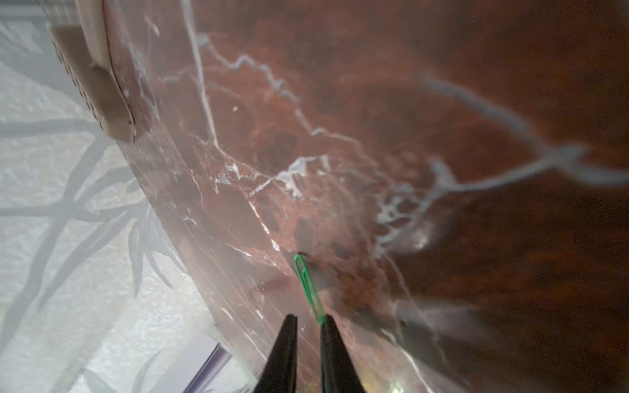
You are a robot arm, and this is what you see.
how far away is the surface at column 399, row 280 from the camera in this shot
~6.4 centimeters.
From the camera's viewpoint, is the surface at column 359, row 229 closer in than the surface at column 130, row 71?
Yes.
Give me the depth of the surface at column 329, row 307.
~10.1 centimeters.
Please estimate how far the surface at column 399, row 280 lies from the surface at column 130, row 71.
~20.7 centimeters.
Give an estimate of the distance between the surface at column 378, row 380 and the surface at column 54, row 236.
~58.7 centimeters.
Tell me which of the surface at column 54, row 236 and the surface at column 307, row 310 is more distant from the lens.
The surface at column 54, row 236.
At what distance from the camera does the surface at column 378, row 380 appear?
~9.9 centimeters.
